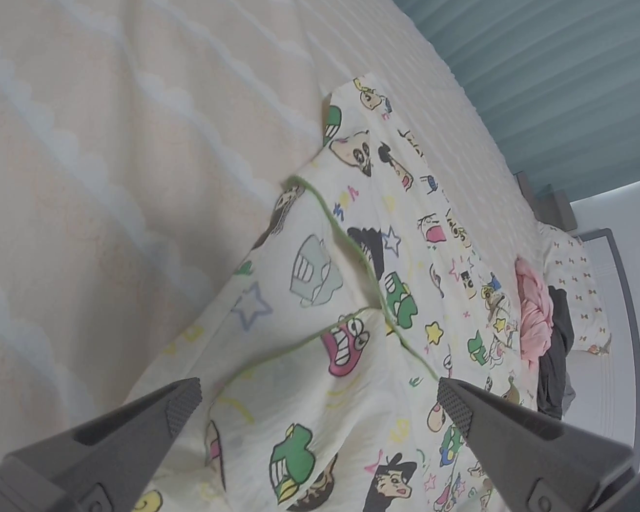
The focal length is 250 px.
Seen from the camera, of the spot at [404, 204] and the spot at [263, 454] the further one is the spot at [404, 204].
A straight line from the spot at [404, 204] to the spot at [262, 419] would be twenty-three centimetres long.
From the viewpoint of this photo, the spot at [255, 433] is eleven centimetres away.
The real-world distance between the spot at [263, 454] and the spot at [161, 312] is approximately nine centimetres.
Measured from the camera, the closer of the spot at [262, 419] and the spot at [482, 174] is the spot at [262, 419].
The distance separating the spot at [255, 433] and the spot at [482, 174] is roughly seventy centimetres.
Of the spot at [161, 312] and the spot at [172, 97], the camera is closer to the spot at [161, 312].
